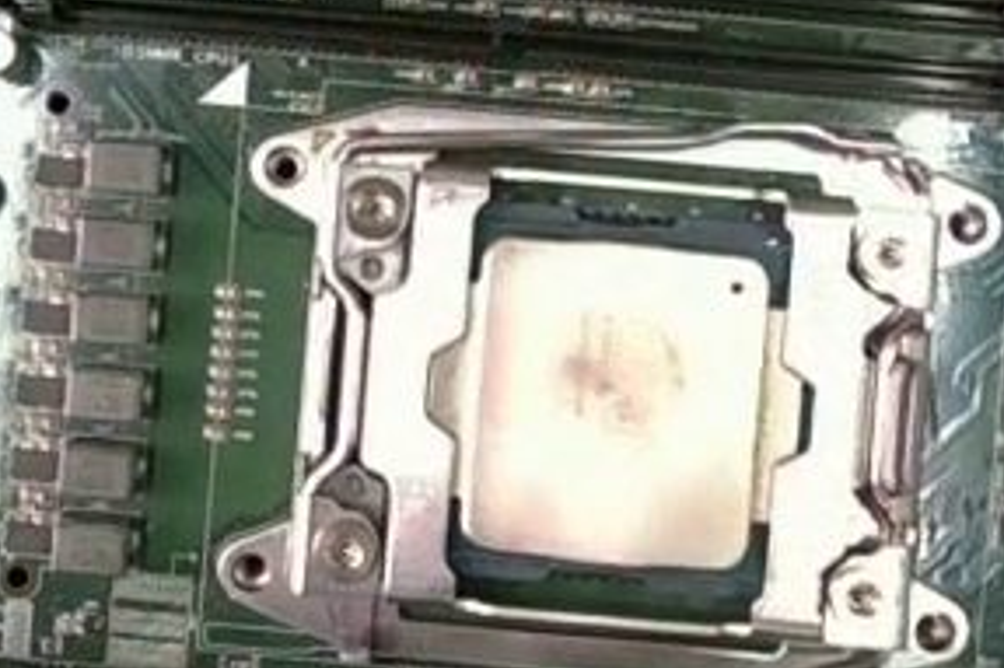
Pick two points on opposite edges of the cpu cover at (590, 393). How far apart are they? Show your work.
True size ≈ 8.3 cm
Edges: (310, 372), (927, 419)
Size in the image = √((927 − 310)² + (419 − 372)²) = 619 px
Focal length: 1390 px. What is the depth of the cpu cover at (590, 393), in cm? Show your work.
Distance from the camera = focal length × true size ÷ size in the image = 1390 × 8.3 ÷ 619 = 18.6 cm
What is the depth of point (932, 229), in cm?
18.6
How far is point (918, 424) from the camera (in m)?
0.18
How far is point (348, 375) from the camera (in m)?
0.19
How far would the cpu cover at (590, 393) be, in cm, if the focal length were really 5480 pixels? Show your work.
Distance from the camera = focal length × true size ÷ size in the image = 5480 × 8.3 ÷ 619 = 73.5 cm
